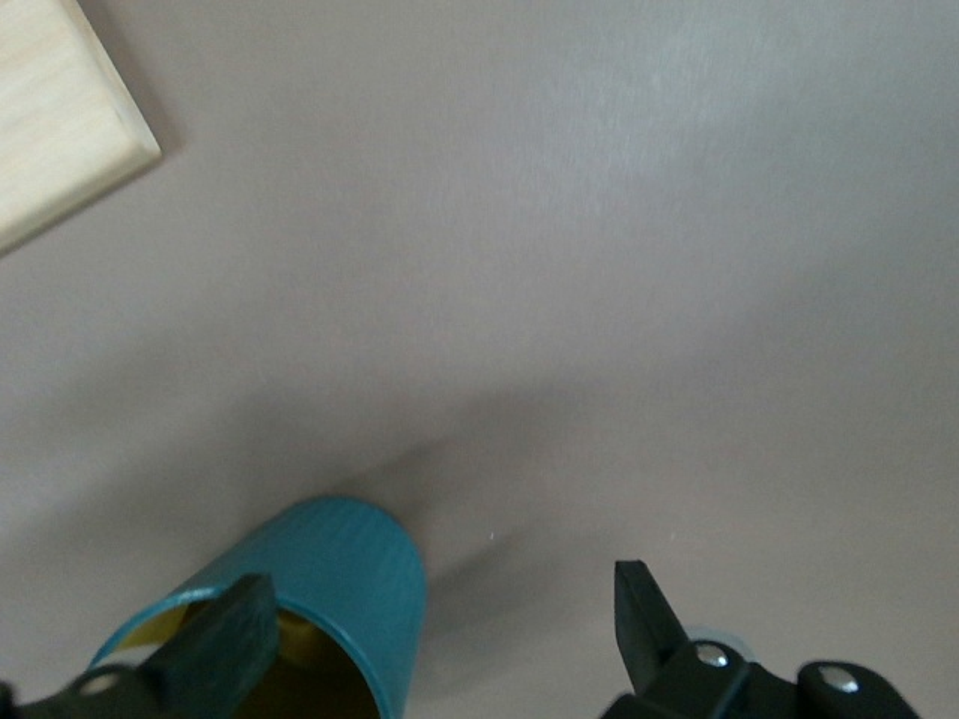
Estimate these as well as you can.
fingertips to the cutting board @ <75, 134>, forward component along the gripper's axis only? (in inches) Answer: I'd say 1.6 inches.
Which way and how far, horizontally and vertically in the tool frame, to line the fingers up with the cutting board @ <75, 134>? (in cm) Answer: You'd move 12.3 centimetres left and 13.1 centimetres up.
